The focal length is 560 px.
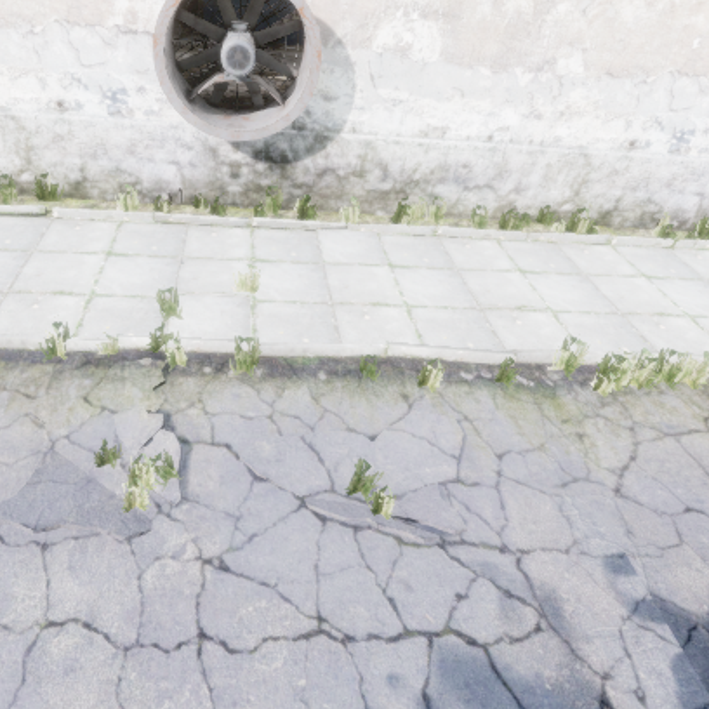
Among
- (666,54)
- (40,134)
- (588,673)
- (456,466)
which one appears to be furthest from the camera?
(666,54)

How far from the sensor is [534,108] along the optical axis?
342 inches

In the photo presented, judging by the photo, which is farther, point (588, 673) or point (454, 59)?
point (454, 59)

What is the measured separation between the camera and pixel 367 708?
3.79 metres

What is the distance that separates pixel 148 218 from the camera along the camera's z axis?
8.01 meters

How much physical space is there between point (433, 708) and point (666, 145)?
9.24 m

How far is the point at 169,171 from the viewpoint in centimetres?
828

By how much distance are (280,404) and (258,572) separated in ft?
5.78

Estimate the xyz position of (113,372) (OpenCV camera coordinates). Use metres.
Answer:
(-2.49, 0.18, 5.51)

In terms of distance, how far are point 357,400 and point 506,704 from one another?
2.75m

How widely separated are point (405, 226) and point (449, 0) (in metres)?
3.24

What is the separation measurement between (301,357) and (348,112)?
424cm

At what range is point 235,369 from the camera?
591 cm

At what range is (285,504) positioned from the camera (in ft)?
15.7

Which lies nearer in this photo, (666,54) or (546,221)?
(666,54)

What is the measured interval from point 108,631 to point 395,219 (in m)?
7.02

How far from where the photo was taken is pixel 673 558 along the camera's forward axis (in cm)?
511

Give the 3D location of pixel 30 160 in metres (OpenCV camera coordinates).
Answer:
(-5.01, -2.99, 7.77)

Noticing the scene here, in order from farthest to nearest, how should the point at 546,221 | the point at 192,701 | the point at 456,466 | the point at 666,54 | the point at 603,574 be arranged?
1. the point at 546,221
2. the point at 666,54
3. the point at 456,466
4. the point at 603,574
5. the point at 192,701

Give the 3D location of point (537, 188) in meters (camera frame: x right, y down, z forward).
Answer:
(3.05, -2.86, 9.62)

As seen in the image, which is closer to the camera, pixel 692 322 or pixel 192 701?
pixel 192 701

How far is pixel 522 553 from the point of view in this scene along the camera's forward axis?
16.0 ft

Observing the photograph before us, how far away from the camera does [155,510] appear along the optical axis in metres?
4.50
